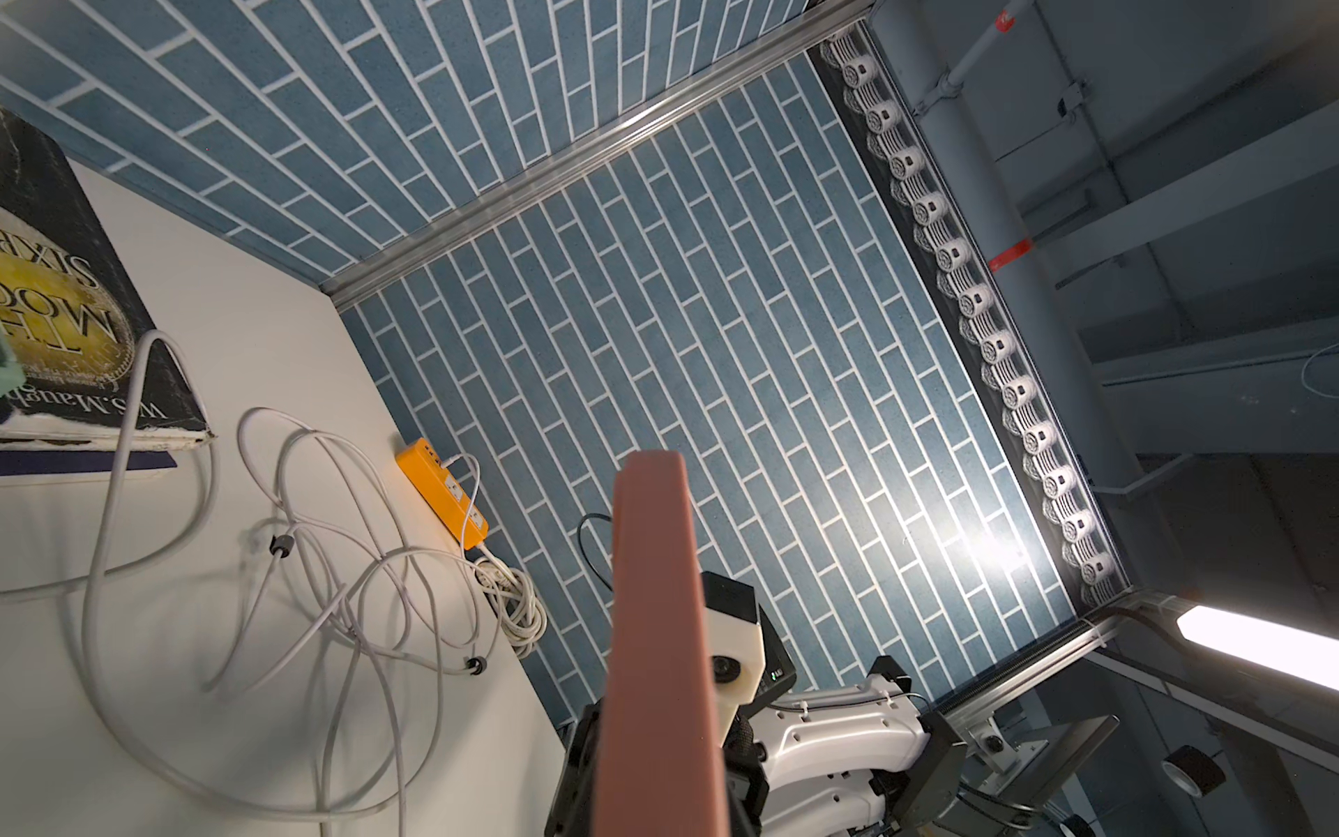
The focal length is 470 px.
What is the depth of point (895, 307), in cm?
71.7
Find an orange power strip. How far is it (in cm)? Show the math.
Location: (442, 492)
Endpoints: (407, 447), (480, 543)
Size in the image = √((480 - 407)² + (543 - 447)²) = 121 px
Physical size ≈ 15.3 cm
Distance from the camera = focal length × physical size / size in the image = 470 × 15.3 / 121 = 59.4 cm
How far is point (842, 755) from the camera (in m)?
0.383
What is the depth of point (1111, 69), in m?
1.704
